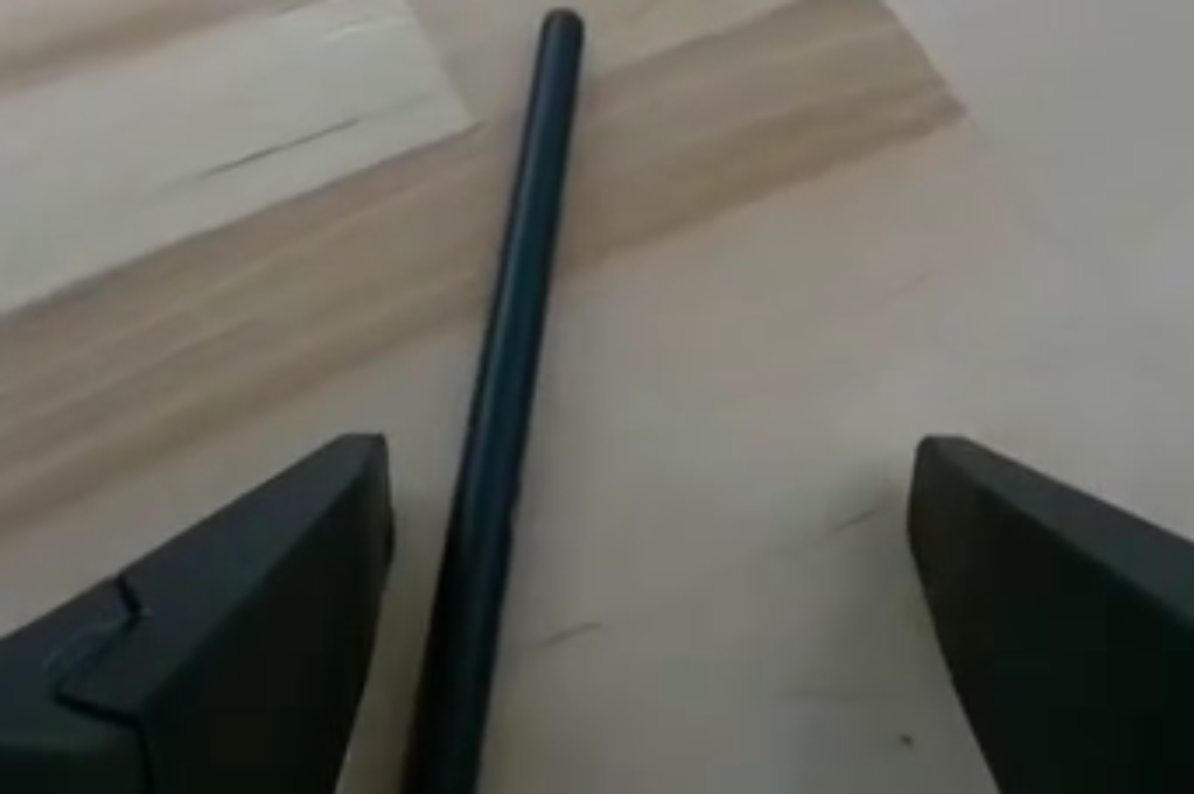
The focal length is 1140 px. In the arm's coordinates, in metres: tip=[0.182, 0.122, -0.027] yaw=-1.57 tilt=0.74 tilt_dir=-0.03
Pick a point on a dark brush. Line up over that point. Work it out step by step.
Dark brush: at (502, 400)
Where the gripper would land: (660, 482)
Offset right in the image ≈ -0.015 m
Offset up in the image ≈ 0.003 m
Image right, in the arm's axes = (cos(yaw), sin(yaw)) = (cos(-1.57), sin(-1.57)) = (0.001, -1.000)
Image up, in the arm's axes = (-sin(yaw), cos(yaw)) = (1.000, 0.001)
Move = offset right × image right + offset up × image up = -0.015 × (0.001, -1.000) + 0.003 × (1.000, 0.001) = (0.003, 0.015) m
New position = tip + move = (0.182, 0.122) + (0.003, 0.015) = (0.185, 0.137) m
Length of the move = √(0.003² + 0.015²) = 0.015 m
Lined up to begin with (within 0.02 m)? 0.015 < 0.02, so yes
